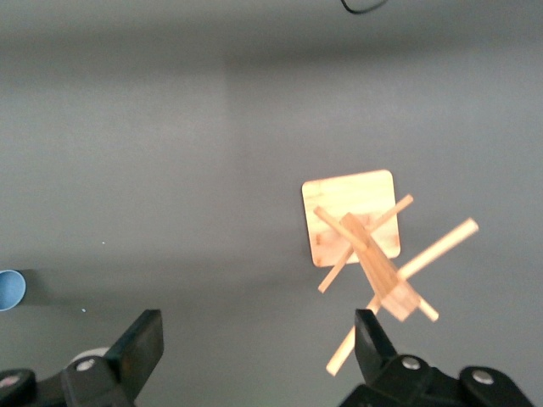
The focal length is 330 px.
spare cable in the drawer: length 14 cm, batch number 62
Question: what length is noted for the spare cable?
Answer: The spare cable is noted as 14 cm long.

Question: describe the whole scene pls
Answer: The view is mostly a plain grey surface, with light wooden pieces right of center: a square-ish board with rounded corners, a flat block and several thin sticks crossing each other. A light blue, cup-like object is partly in view at the left edge, and a bit of dark cable shows at the top. Two black gripper parts come in from the bottom.

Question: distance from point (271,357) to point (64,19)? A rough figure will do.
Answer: 30 in

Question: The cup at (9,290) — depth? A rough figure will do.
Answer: 26 in

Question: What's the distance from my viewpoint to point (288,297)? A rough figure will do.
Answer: 25 in

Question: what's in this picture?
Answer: A wrist-camera view of a grey surface with some wooden pieces on it, a blue round object at the left edge and black gripper parts at the bottom.

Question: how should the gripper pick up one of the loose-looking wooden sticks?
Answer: Pinch across its thin width, gently

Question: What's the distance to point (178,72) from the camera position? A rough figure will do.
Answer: 23 in

